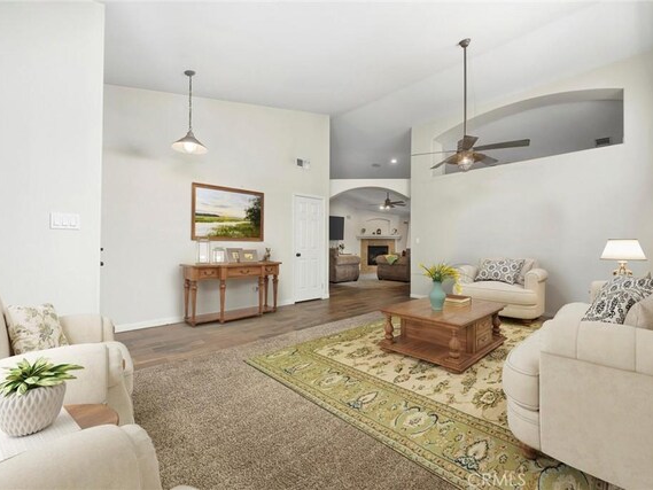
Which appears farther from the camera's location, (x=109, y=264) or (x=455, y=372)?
(x=109, y=264)

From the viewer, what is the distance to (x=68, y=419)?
40.1 inches

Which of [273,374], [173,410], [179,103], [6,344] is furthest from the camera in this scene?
[179,103]

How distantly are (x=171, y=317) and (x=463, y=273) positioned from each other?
167 inches

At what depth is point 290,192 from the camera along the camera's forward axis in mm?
5609

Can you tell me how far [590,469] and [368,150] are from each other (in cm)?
717

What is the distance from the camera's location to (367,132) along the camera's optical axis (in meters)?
6.65

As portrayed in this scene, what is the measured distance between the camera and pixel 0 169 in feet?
6.87

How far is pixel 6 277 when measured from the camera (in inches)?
83.8

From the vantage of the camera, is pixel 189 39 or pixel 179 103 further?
pixel 179 103

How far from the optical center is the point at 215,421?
191cm

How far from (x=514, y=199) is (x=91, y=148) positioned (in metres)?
5.48

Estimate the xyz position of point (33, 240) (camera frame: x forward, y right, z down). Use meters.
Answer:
(2.22, -2.09, -0.03)

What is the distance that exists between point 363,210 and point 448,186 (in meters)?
6.37

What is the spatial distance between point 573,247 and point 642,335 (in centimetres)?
390

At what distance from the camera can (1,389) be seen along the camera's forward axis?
0.91 m

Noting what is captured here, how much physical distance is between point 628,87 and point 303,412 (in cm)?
536

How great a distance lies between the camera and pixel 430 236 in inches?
241

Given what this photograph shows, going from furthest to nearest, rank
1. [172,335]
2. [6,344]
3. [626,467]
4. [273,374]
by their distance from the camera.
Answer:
[172,335]
[273,374]
[6,344]
[626,467]

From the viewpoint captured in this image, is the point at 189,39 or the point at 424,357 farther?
the point at 189,39

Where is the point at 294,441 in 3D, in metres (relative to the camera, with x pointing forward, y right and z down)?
(1.74, -0.18, 1.08)

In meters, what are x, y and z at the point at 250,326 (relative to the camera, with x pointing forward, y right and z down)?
(4.13, -0.99, 1.07)

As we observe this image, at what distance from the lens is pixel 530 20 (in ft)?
10.6
